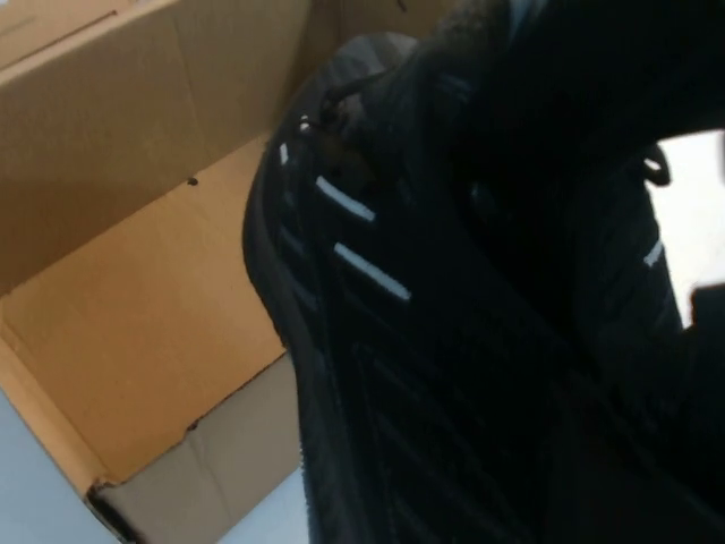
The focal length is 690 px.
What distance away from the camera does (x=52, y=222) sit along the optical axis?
0.415 metres

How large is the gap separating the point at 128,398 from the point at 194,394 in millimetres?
35

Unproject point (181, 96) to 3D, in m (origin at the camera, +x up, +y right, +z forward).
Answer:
(0.118, -0.109, 0.428)

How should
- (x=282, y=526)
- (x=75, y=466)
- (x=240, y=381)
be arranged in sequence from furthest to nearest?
(x=240, y=381)
(x=282, y=526)
(x=75, y=466)

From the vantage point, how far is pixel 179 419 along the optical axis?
371 millimetres

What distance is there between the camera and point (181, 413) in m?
0.374

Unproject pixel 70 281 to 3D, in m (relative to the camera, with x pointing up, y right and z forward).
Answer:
(0.003, -0.177, 0.426)

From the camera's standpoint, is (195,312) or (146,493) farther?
(195,312)

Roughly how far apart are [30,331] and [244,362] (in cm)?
12.8

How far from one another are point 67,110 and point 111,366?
0.143 m

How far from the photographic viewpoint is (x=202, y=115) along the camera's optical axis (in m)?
0.449

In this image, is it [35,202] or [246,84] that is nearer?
[35,202]

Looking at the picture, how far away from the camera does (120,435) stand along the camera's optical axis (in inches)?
14.33

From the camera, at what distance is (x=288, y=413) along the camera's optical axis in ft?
0.957

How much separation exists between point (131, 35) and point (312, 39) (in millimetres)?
142

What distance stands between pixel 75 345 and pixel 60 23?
0.932ft

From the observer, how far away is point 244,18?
0.425 metres

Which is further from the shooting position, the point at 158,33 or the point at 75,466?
the point at 158,33

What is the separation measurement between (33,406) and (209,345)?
0.516 feet

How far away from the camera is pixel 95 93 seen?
0.382m

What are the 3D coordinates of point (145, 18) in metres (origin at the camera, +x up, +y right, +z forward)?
(0.146, -0.115, 0.376)

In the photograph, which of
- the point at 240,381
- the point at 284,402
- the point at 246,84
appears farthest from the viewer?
the point at 246,84

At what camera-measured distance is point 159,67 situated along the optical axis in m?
0.402
